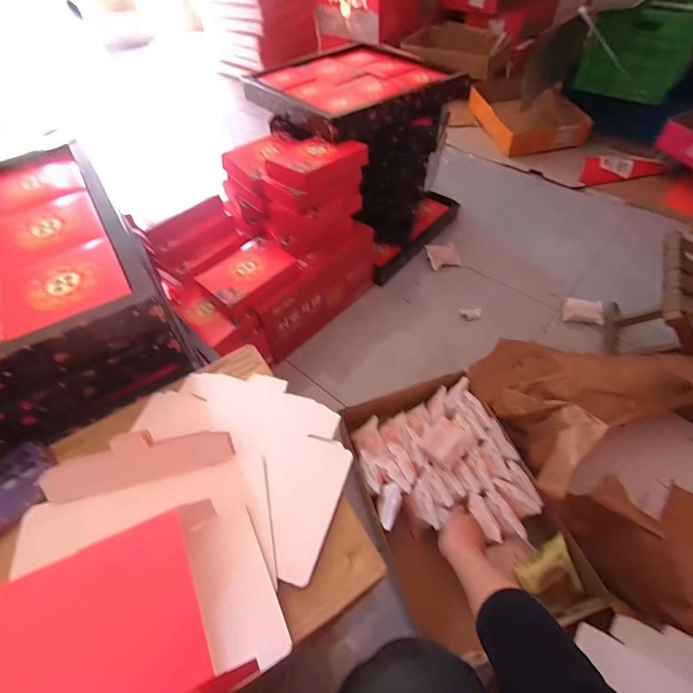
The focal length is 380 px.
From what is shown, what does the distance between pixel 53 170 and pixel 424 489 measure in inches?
32.19

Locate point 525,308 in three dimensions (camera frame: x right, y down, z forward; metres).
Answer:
(0.499, -0.106, 1.049)

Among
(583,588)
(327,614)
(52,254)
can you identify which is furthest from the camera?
(583,588)

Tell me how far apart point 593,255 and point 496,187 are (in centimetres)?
49.1

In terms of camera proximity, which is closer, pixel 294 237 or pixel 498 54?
pixel 294 237

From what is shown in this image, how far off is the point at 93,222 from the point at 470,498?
2.429ft

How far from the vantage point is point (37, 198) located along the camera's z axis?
53.8cm

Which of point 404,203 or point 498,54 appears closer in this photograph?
point 404,203

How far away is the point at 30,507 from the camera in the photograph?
0.37 metres

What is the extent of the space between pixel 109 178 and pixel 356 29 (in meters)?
1.40

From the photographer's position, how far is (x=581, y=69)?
1.38 metres

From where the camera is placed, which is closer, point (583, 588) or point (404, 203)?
point (583, 588)

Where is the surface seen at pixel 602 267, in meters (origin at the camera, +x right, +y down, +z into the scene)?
(0.796, -0.244, 1.166)

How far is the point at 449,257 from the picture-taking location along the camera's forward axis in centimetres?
117.5

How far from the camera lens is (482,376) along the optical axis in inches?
36.84

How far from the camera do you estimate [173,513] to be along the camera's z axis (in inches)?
12.76

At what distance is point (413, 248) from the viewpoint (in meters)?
1.17

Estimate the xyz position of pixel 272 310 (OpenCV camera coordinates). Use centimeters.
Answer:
(-17.1, -8.2, 86.8)

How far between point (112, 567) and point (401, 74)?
119.6 cm

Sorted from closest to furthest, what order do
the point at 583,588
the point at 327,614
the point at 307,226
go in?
the point at 327,614 < the point at 583,588 < the point at 307,226

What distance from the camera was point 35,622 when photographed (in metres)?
0.26

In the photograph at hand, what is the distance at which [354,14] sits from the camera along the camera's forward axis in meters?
1.84

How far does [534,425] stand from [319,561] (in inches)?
20.66
